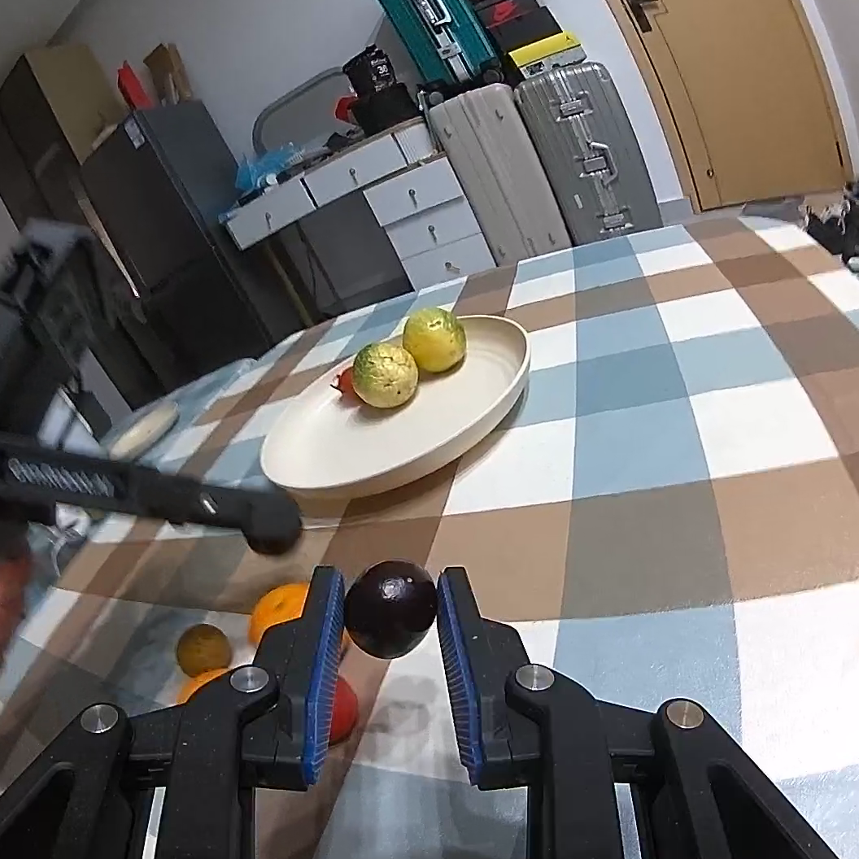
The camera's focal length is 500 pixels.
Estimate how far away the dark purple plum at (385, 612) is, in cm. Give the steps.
Actual size: about 2.6 cm
Edges: (359, 648), (421, 567)
Size in pixels = sqrt((421 - 359)^2 + (648 - 567)^2) = 102 px
Depth = focal length * actual size / size in pixels = 500 * 2.6 / 102 = 12.7 cm
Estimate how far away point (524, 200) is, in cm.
151.6
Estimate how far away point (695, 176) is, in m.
1.59
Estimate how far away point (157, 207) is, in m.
1.87
